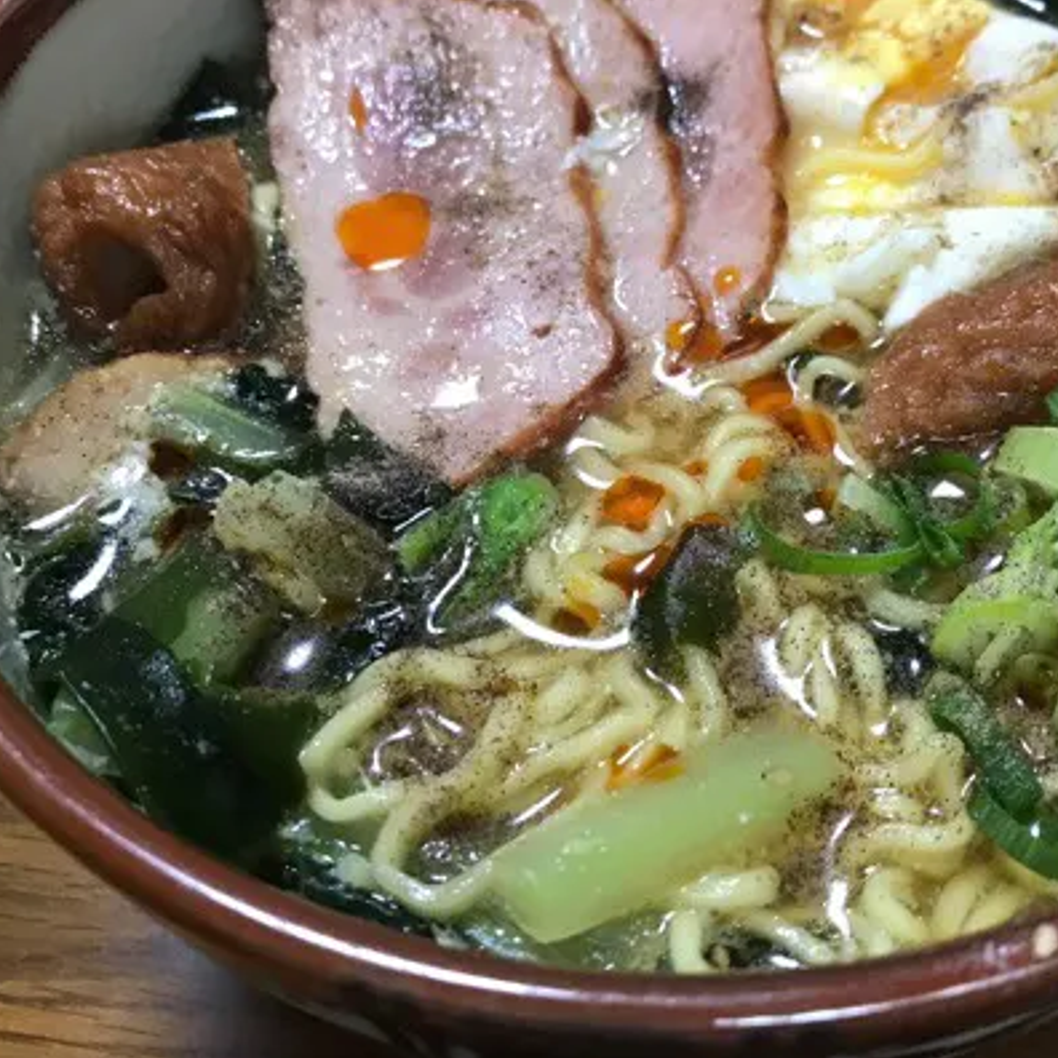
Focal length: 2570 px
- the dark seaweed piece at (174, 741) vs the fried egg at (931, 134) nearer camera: dark seaweed piece
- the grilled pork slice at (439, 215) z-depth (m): 0.33
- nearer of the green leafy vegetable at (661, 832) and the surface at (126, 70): green leafy vegetable at (661, 832)
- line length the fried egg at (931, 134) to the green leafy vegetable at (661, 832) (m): 0.11
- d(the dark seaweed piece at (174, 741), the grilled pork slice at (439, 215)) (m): 0.09
